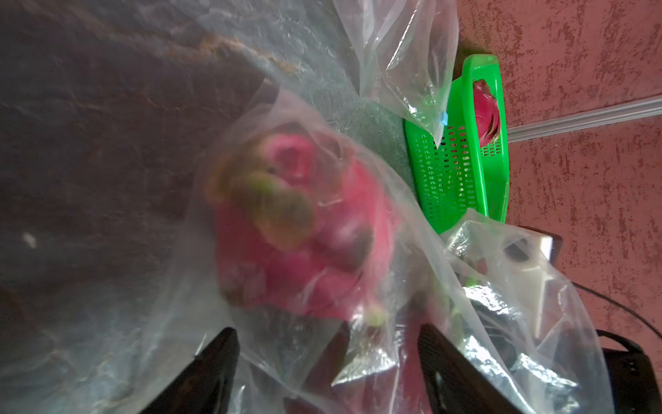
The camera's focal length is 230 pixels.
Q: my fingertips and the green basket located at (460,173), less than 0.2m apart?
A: No.
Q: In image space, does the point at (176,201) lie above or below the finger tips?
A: Above.
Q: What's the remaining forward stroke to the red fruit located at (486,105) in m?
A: 0.339
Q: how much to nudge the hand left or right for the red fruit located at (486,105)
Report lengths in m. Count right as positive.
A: +0.254
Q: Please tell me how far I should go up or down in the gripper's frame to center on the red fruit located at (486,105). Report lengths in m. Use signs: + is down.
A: -0.053
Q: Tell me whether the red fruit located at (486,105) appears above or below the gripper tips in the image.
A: Above.
